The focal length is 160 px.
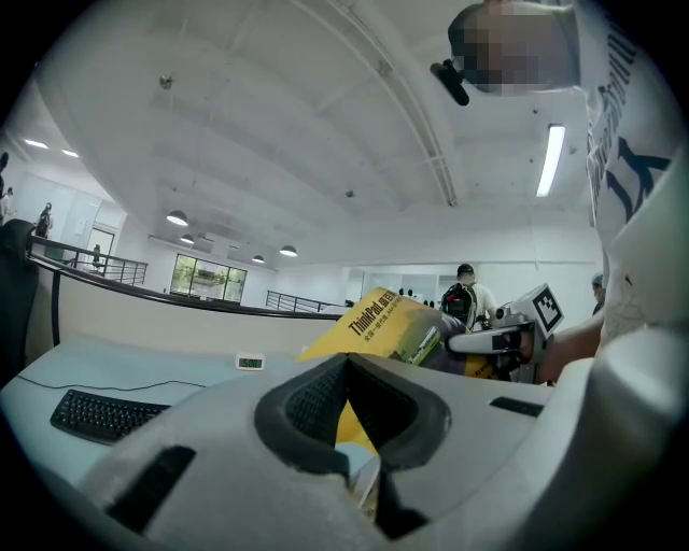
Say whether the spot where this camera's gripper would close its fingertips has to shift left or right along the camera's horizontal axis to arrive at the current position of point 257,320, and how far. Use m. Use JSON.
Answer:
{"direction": "left", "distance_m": 0.514}

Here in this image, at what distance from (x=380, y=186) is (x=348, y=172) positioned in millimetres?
743

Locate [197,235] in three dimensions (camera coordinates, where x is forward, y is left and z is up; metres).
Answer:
(4.825, 5.548, 1.442)

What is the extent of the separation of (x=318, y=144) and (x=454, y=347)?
3.347 metres

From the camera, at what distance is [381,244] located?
13.325ft

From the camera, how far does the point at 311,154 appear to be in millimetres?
2661

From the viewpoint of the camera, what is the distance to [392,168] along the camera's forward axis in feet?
8.963

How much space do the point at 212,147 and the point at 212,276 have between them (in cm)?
485.3

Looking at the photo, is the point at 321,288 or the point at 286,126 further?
the point at 321,288

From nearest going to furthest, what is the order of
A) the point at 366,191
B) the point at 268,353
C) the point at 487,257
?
the point at 268,353 → the point at 487,257 → the point at 366,191

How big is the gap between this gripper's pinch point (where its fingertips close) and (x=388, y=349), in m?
0.110

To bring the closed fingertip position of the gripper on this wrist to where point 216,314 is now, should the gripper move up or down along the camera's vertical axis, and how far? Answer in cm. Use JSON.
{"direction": "down", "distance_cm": 16.5}

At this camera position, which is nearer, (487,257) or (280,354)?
(280,354)

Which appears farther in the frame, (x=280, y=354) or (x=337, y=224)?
(x=337, y=224)

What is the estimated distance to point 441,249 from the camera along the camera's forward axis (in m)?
3.065

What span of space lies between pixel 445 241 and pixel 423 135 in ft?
6.854

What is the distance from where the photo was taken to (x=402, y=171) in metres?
2.744

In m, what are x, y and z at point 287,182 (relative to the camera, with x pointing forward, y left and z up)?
(3.476, 1.336, 2.182)

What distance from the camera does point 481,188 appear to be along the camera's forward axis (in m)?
2.335

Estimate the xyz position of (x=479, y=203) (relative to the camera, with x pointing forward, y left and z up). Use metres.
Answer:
(2.634, -2.836, 1.445)

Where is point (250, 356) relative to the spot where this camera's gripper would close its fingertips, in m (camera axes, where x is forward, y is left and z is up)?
(0.545, 0.451, -0.346)

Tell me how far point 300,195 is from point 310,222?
127.0 centimetres

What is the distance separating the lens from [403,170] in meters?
2.715

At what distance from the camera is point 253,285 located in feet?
19.814

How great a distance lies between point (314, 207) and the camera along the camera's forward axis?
14.524 feet

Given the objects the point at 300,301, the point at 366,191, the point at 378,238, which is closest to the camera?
the point at 366,191

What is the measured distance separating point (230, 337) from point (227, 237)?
655.0 cm
